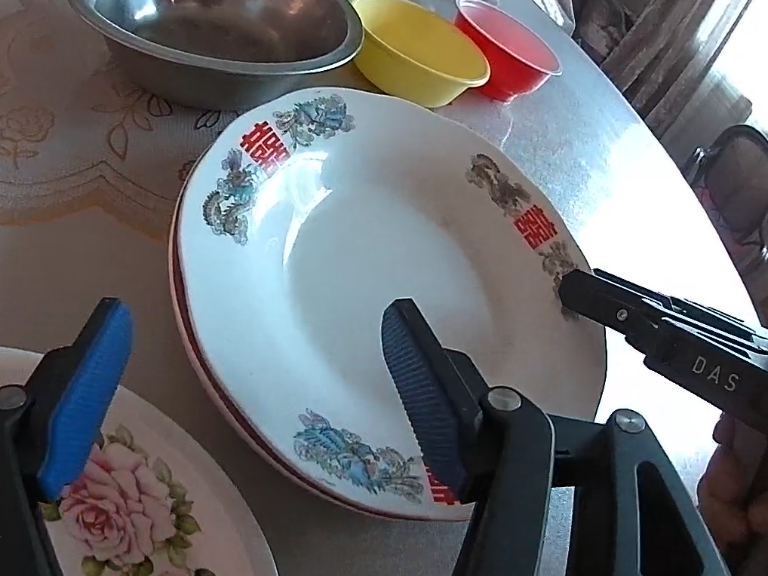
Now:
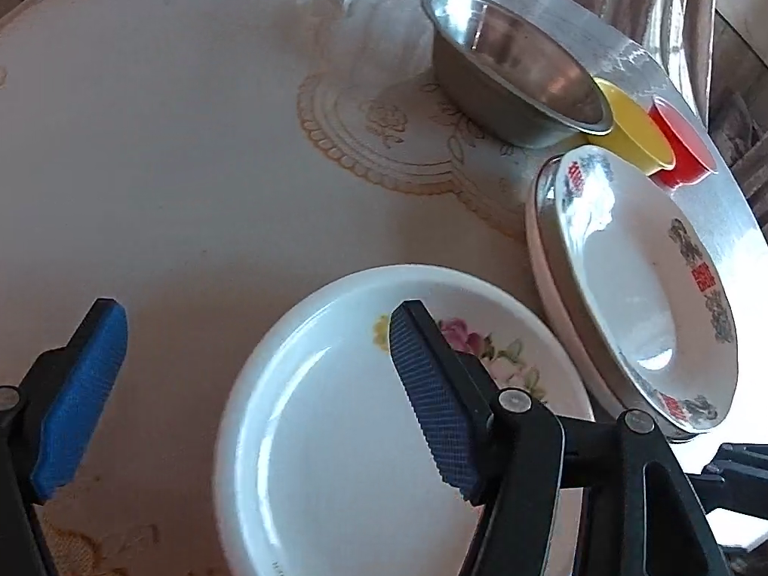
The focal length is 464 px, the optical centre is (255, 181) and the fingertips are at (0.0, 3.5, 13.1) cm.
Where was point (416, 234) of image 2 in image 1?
[16, 279]
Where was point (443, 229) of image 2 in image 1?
[62, 262]
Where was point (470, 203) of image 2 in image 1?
[122, 211]
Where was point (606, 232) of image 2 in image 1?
[346, 199]
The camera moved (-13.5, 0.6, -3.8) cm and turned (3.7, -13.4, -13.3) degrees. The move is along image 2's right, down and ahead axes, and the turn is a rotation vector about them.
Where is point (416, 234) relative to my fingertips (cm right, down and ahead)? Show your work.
Match in image 1: (16, 279)
Lens distortion: too large to triangulate
Estimated depth ~ 21.6 cm
Right of the camera ~ 7.8 cm
Down from the camera ~ 2.6 cm
Offset = (right, down, depth) - fingertips = (7.8, 2.6, 21.6) - (0.0, 3.5, 13.1) = (7.8, -0.9, 8.5) cm
Between the fingers? no
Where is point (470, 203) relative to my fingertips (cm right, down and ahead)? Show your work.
Match in image 1: (122, 211)
Lens distortion: too large to triangulate
Estimated depth ~ 24.0 cm
Right of the camera ~ 12.0 cm
Down from the camera ~ 1.2 cm
Offset = (right, down, depth) - fingertips = (12.0, 1.2, 24.0) - (0.0, 3.5, 13.1) = (12.0, -2.3, 10.9) cm
Between the fingers? no
